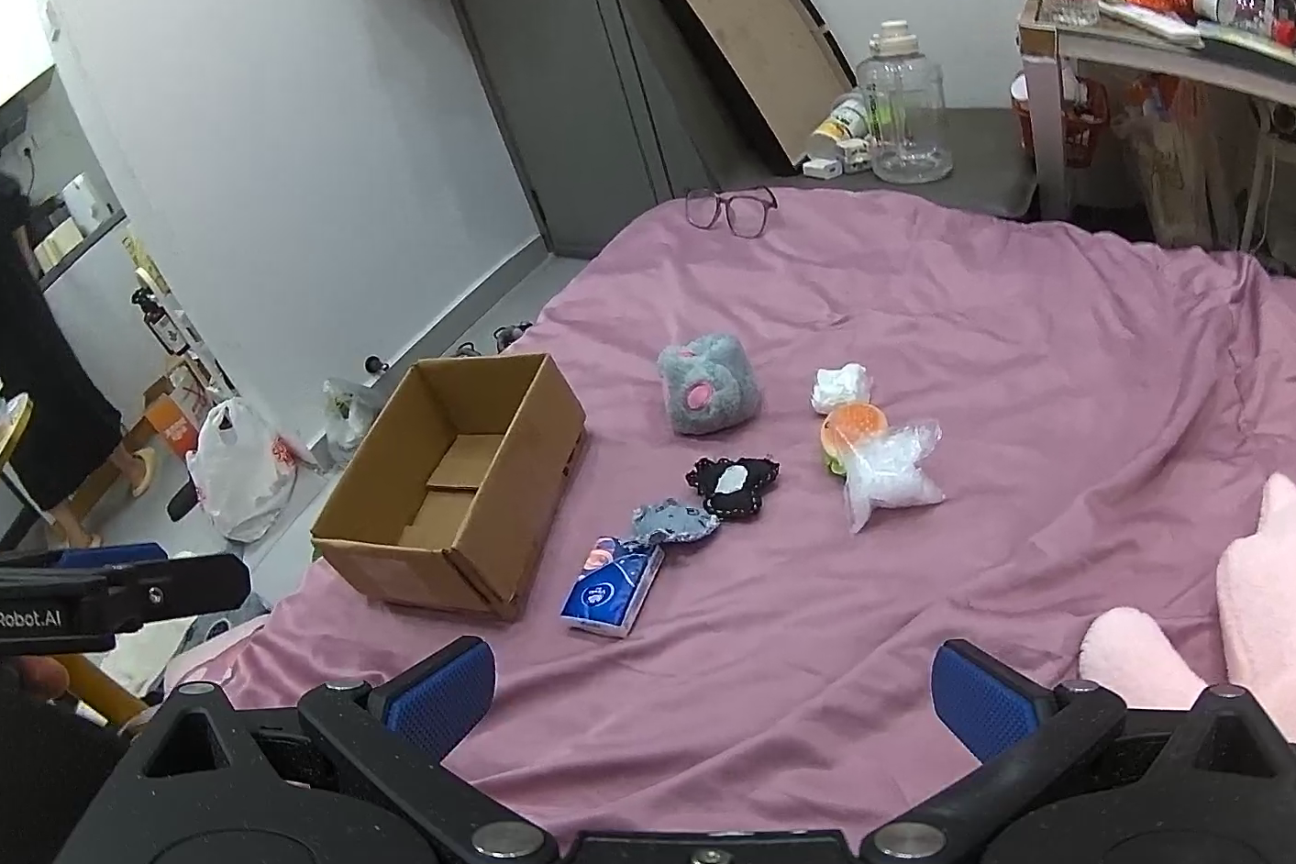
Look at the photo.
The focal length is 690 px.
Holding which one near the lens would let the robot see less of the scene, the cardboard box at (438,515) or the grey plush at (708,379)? the cardboard box
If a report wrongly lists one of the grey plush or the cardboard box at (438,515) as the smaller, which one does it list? the cardboard box
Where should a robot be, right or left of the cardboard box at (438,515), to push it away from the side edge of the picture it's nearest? left
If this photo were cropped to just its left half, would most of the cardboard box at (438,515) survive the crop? yes
